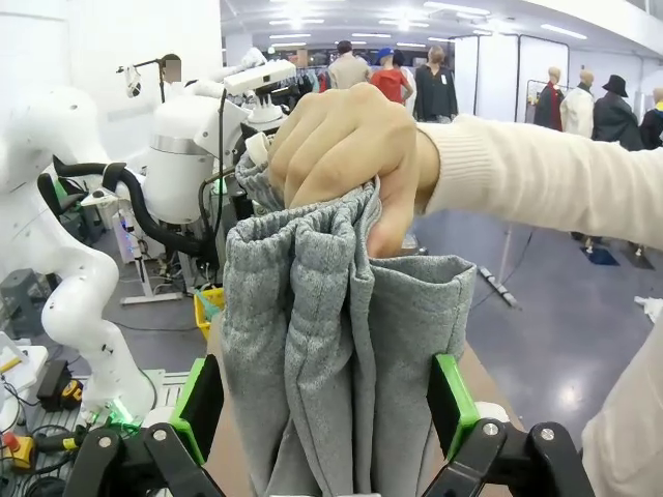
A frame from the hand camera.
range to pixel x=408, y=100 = 395 centimeters
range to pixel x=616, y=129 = 252 centimeters
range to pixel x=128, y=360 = 76 centimeters
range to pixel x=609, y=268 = 255 centimeters
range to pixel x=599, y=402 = 150 centimeters
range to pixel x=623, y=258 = 267 centimeters
